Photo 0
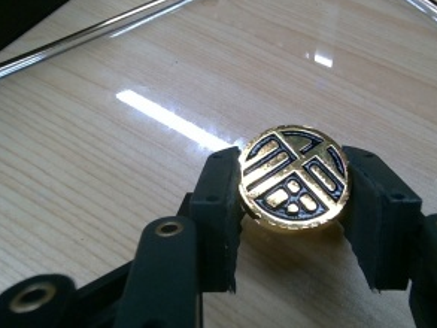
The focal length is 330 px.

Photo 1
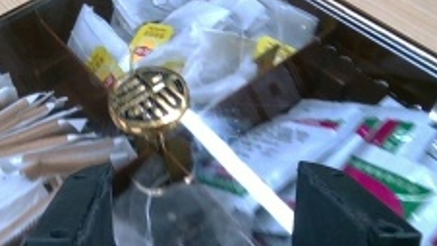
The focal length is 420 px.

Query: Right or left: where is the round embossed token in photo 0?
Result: right
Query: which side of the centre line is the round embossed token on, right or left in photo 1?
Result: left
